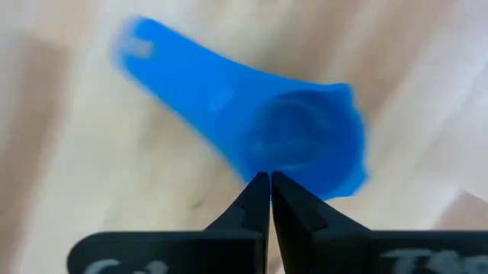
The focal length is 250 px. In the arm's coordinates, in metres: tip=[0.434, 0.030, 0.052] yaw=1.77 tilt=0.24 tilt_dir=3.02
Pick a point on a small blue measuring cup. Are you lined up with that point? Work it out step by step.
Small blue measuring cup: pixel (280, 122)
Spot straight below the gripper: (257, 162)
Error right in the image ≈ 0.013 m
Error up in the image ≈ 0.025 m
Image right, in the arm's axes = (cos(yaw), sin(yaw)) = (cos(1.77), sin(1.77)) = (-0.198, 0.980)
Image up, in the arm's axes = (-sin(yaw), cos(yaw)) = (-0.980, -0.198)
Move = error right × image right + error up × image up = 0.013 × (-0.198, 0.980) + 0.025 × (-0.980, -0.198) = (-0.027, 0.008) m
New position = tip + move = (0.434, 0.030) + (-0.027, 0.008) = (0.407, 0.038) m
Distance to move = √((-0.027)² + 0.008²) = 0.028 m
Lined up (within 0.02 m)? 0.028 ≥ 0.02, so no
